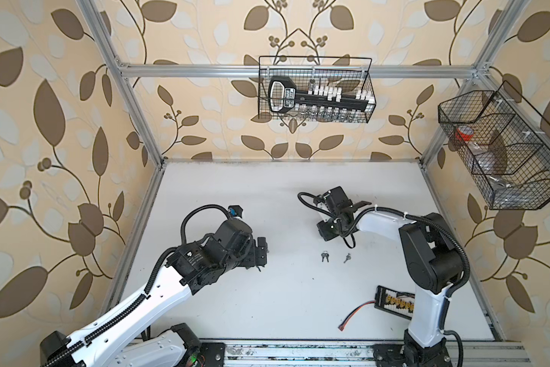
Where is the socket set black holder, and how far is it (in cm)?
(325, 99), 84.6 cm
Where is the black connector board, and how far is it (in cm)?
(397, 303), 82.8 cm
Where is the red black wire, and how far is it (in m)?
(342, 327), 0.804 m
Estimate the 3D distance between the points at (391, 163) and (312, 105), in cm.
55.7
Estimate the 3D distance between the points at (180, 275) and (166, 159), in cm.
90.7
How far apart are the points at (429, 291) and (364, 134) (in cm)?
75.2
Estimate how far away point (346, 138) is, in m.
1.181
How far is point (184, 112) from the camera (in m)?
1.092
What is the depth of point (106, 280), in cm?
91.9
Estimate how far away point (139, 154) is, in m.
1.147
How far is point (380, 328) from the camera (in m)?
0.809
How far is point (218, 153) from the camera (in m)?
1.246
